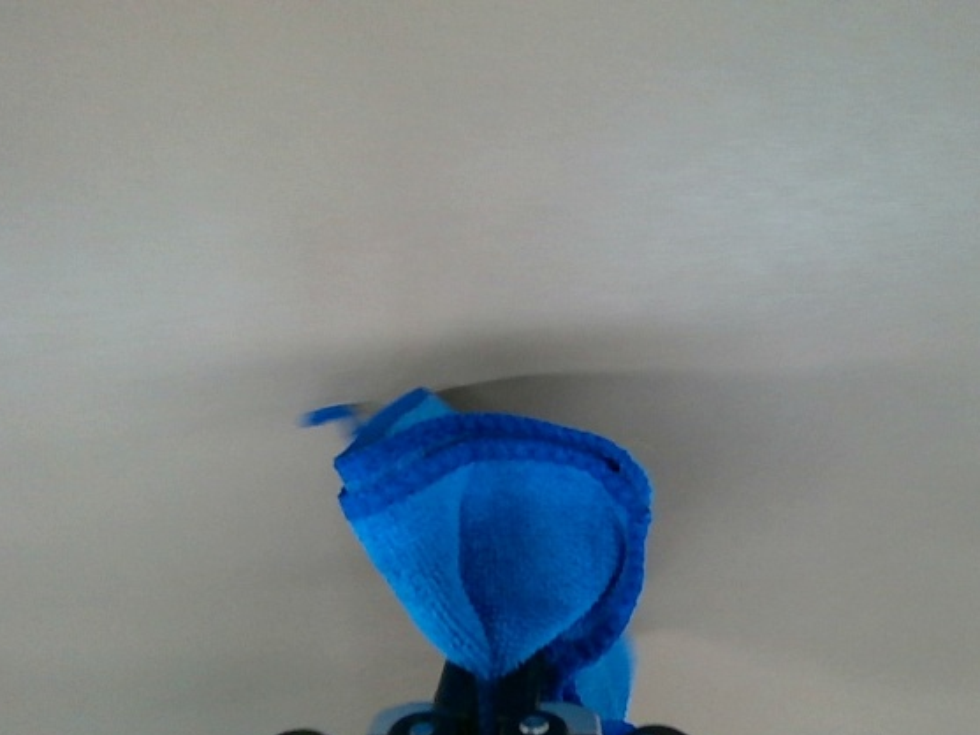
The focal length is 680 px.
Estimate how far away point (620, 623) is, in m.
0.154
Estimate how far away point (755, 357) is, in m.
0.295
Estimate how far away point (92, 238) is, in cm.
32.3
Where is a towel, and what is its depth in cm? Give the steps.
Pixel: (502, 523)
Edges: (348, 521), (635, 597)
Size in pixels = √((635 − 348)² + (597 − 521)²) = 297 px
Real size ≈ 6.7 cm
Distance from the camera = focal length × real size / size in pixels = 680 × 6.7 / 297 = 15.3 cm
